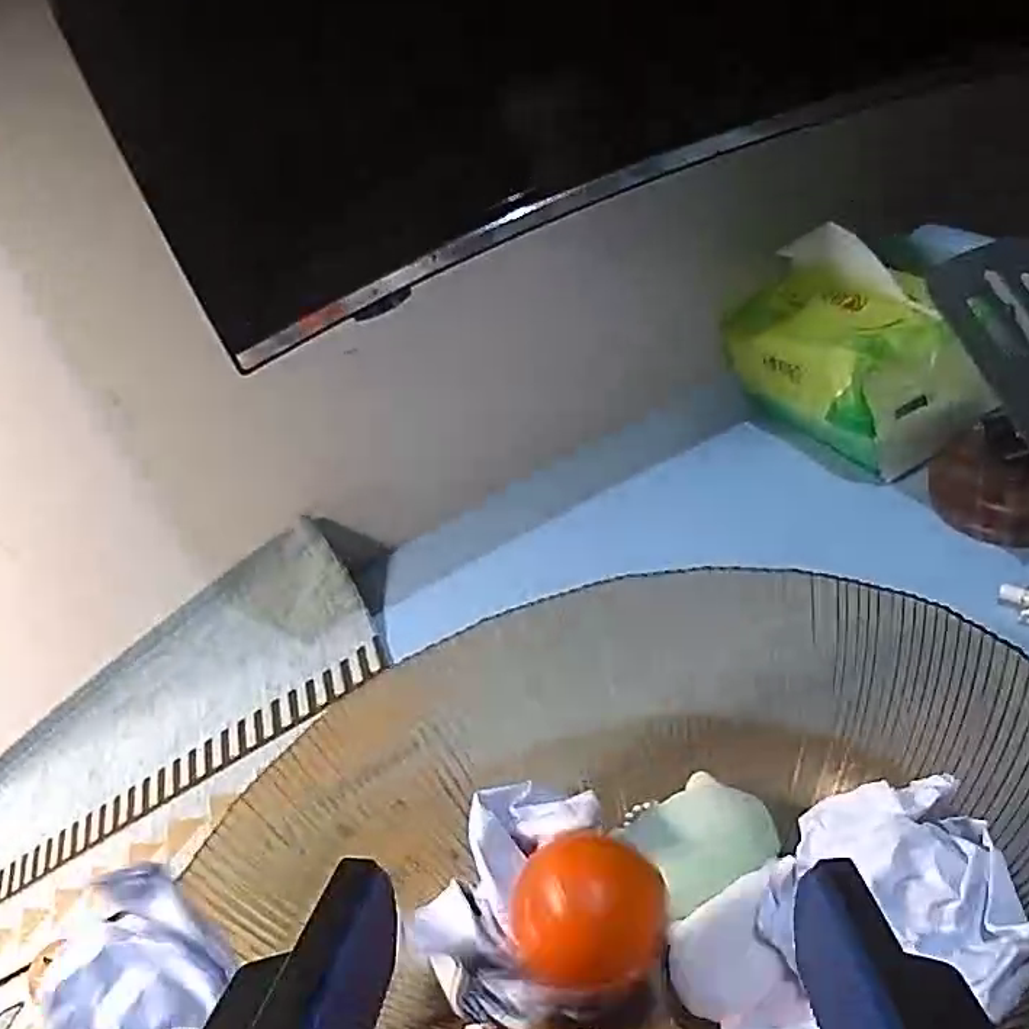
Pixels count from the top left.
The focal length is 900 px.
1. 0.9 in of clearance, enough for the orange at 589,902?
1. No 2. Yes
1
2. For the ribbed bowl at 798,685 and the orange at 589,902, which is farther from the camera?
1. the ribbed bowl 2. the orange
1
